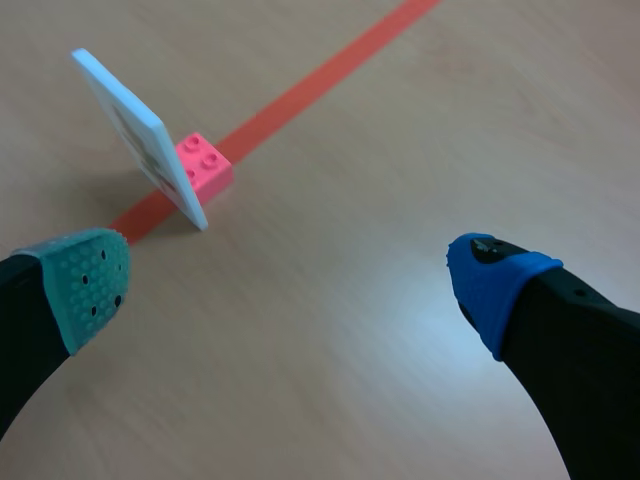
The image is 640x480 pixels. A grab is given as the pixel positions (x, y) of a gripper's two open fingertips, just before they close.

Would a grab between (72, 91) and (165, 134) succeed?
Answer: No

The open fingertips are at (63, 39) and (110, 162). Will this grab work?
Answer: No

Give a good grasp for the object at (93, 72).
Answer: [[114, 152], [166, 116]]

